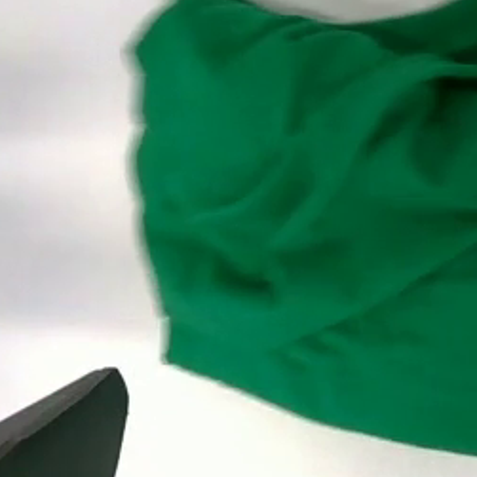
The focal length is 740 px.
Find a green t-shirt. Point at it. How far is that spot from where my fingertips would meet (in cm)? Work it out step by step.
Where the fingertips would meet: pixel (327, 386), depth ≈ 14.9 cm
Green t-shirt: pixel (377, 198), depth ≈ 31.5 cm
Forward = object depth − fingertip depth = 31.5 − 14.9 = 16.6 cm
Right of the fingertips ≈ 1.9 cm
Down from the fingertips ≈ -6.0 cm
Distance = √(forward² + right² + down²) = √(16.6² + 1.9² + (-6.0)²) = 17.8 cm
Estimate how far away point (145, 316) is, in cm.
45.3
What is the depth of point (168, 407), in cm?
46.3
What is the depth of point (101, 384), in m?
0.136
